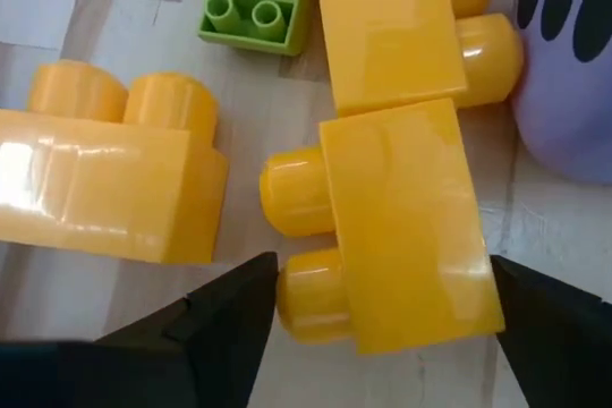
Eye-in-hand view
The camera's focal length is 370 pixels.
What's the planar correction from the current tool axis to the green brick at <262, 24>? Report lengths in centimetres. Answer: Left by 3.7 cm and up by 6.8 cm.
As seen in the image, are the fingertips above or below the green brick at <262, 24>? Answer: Below.
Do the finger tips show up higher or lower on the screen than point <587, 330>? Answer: Higher.
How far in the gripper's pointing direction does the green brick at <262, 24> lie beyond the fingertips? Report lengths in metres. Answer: ~0.031 m.
